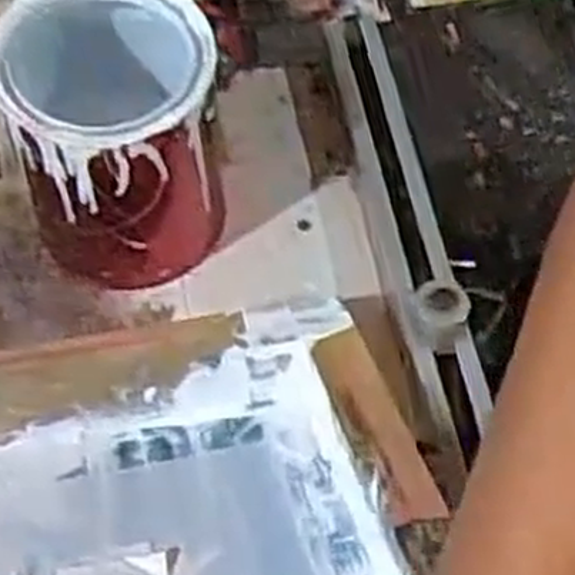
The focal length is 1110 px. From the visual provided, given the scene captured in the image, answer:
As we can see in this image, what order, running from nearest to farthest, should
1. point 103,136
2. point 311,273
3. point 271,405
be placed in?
point 103,136 → point 271,405 → point 311,273

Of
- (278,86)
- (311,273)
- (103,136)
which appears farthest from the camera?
(278,86)

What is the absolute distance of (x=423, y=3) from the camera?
188.7cm

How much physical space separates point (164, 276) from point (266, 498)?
0.157 metres

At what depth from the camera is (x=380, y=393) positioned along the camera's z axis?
1.776 ft

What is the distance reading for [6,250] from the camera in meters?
0.646

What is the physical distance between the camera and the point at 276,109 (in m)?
0.711

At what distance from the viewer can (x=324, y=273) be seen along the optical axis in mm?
655

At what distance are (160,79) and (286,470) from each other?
23.4 centimetres

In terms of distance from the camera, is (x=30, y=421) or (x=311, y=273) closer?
(x=30, y=421)

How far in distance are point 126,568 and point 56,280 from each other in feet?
0.632

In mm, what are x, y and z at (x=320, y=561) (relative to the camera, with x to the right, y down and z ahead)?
(15, 130, 517)

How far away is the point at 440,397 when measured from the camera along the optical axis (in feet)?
1.903

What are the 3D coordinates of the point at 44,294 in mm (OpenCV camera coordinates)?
(-137, 4, 638)

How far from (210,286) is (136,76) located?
0.124 meters

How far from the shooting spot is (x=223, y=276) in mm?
644

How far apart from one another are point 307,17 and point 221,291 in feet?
4.089

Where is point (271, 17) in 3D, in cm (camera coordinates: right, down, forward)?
(-2.4, -42.5, 177.3)

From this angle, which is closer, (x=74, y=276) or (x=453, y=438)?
(x=453, y=438)

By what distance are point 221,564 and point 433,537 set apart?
0.352ft

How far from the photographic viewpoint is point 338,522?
21.03 inches

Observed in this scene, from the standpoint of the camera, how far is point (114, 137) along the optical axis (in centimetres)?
53.1

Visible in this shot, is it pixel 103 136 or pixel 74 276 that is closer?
pixel 103 136
